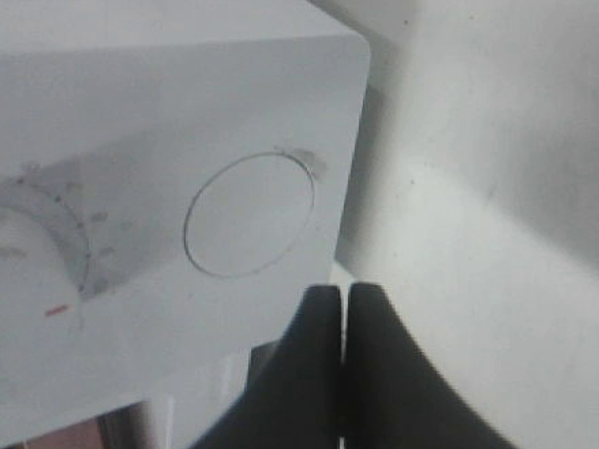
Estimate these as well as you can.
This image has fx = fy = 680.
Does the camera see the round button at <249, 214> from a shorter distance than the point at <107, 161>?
no
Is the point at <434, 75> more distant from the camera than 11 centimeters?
yes
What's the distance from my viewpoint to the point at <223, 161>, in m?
0.152 meters
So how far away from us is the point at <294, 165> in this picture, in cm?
16.4 centimeters
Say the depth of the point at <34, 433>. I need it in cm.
16.9 centimeters
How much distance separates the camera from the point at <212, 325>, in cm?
18.0 centimeters
